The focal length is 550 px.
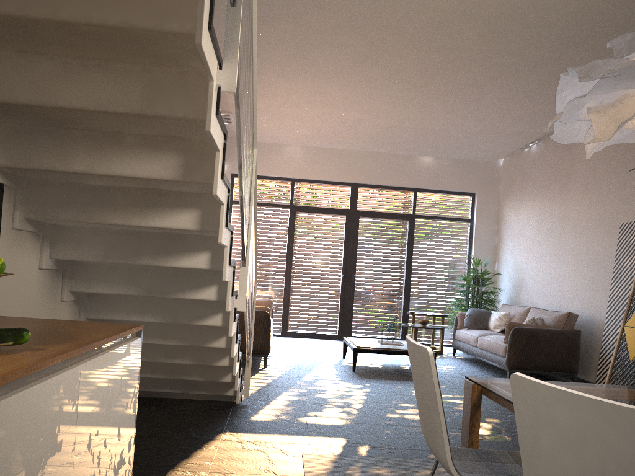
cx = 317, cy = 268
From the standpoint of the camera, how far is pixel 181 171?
2161mm

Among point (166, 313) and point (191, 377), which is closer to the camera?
point (166, 313)

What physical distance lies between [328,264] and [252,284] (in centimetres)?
590

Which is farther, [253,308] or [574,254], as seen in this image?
[574,254]

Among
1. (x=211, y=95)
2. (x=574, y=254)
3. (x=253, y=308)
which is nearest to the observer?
(x=211, y=95)

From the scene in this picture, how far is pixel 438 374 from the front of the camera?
6.99 metres

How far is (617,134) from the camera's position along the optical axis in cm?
211

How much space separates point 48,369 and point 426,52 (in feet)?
16.4

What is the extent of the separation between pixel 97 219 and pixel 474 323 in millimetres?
7060

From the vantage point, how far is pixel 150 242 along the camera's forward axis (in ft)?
8.95

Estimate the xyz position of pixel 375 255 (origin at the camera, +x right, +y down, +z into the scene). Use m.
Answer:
(1.08, -0.25, 10.24)

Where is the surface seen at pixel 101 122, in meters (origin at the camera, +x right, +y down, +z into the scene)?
(-0.79, -0.53, 2.00)

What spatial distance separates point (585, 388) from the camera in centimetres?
246

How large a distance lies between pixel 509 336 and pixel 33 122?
238 inches

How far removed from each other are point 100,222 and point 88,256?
0.36 meters

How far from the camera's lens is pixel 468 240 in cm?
1032

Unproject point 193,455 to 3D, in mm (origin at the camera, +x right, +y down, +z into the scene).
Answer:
(-752, 1137, 3336)

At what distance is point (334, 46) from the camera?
213 inches

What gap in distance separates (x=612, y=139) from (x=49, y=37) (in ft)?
6.64

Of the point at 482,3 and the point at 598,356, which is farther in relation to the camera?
the point at 598,356

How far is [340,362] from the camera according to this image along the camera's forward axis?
7.45 meters

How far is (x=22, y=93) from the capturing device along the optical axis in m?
1.84

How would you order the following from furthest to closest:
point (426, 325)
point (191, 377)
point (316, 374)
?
point (426, 325), point (316, 374), point (191, 377)
